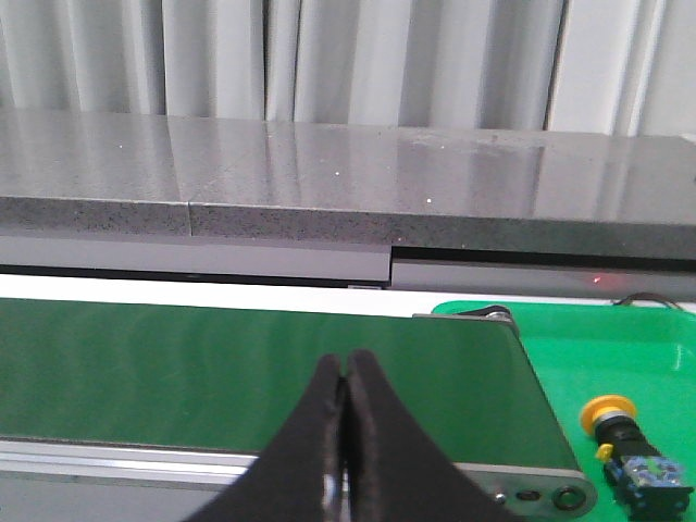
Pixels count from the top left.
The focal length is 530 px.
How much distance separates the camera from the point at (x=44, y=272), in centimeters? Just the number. 62.2
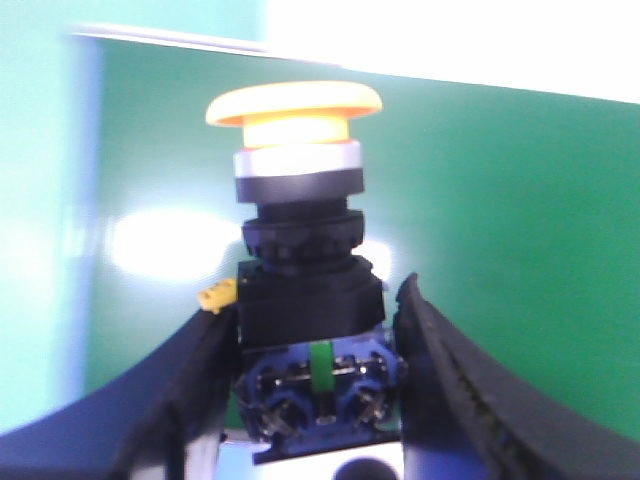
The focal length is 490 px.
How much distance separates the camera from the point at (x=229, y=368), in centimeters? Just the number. 10.7
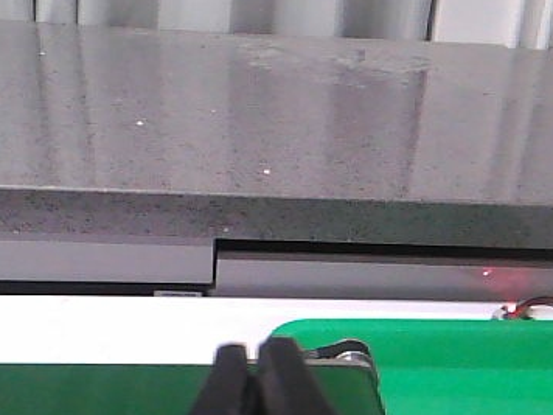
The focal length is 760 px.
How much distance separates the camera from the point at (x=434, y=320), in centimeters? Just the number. 55.9
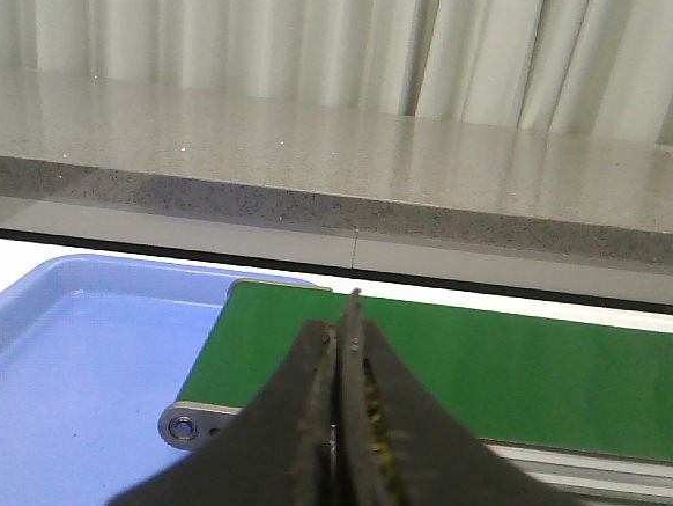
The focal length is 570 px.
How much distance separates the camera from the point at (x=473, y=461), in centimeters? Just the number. 6.8
